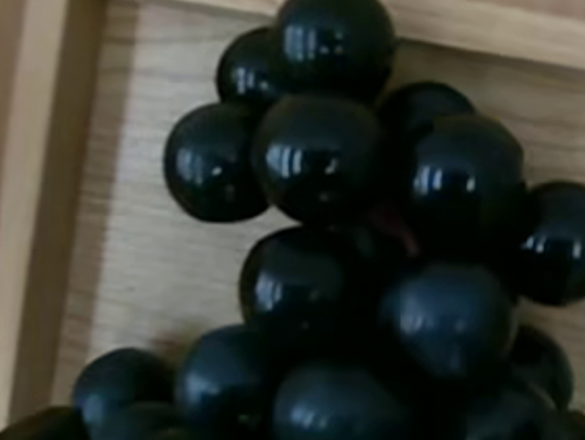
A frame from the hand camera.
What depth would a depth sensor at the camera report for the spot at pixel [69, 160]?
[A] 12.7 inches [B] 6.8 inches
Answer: [B] 6.8 inches
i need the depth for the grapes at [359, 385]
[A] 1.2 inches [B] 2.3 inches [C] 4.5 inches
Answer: [C] 4.5 inches
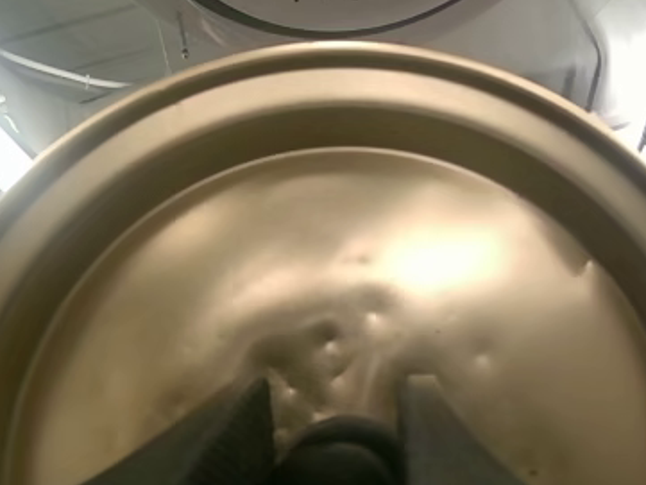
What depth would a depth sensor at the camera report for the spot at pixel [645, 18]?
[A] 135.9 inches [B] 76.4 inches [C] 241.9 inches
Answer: [B] 76.4 inches
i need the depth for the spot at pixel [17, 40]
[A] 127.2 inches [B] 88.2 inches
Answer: [B] 88.2 inches
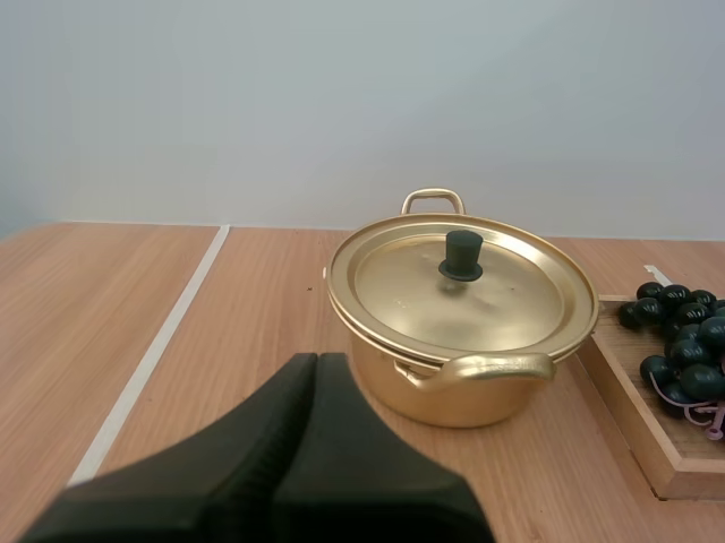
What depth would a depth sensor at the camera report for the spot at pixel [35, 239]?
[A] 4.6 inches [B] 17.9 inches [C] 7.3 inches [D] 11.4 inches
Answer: [B] 17.9 inches
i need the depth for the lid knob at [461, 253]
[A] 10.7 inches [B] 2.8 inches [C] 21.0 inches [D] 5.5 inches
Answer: [A] 10.7 inches
